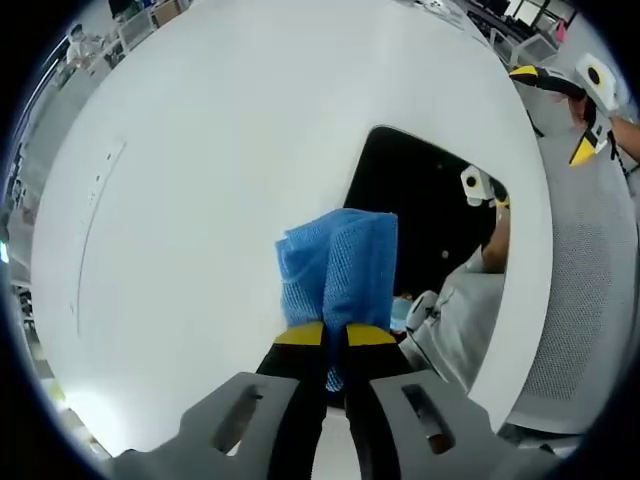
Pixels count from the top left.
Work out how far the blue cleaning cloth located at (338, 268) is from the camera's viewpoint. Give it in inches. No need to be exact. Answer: about 4 in
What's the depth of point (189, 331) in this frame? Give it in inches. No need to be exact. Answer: about 5 in
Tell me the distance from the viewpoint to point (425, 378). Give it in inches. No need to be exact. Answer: about 2 in
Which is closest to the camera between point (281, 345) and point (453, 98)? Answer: point (281, 345)
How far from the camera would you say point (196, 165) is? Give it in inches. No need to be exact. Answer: about 6 in
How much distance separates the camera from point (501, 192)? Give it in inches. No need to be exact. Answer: about 7 in
